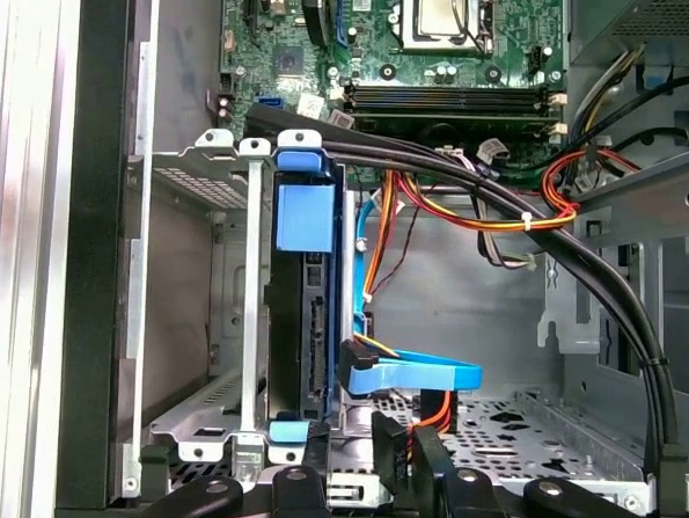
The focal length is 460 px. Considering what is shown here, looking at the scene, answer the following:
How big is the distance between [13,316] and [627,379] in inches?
16.29

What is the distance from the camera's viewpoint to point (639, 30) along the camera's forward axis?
288 mm

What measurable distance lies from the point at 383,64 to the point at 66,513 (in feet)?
1.018

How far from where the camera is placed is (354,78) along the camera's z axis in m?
0.326

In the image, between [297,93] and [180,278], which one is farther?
[297,93]

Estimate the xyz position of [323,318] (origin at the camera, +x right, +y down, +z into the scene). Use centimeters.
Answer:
(-0.8, 2.4, 18.4)

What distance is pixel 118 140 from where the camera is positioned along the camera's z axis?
0.166 metres

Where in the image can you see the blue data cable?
[422,376]

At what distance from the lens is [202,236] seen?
0.310 meters

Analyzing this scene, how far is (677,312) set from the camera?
268 millimetres

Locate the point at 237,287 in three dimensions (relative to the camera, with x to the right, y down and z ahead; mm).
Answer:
(-78, 21, 334)

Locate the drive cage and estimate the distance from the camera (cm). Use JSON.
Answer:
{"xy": [193, 315], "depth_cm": 29.3}

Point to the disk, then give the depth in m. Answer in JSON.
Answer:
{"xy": [303, 315], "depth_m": 0.182}

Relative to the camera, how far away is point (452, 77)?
1.062 feet

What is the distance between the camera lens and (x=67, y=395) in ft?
0.530

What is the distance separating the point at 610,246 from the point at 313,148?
0.186 m

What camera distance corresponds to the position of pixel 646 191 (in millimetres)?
229

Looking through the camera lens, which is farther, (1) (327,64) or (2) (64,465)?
(1) (327,64)

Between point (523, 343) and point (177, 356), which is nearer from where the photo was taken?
point (177, 356)

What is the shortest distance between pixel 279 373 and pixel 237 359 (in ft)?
0.526
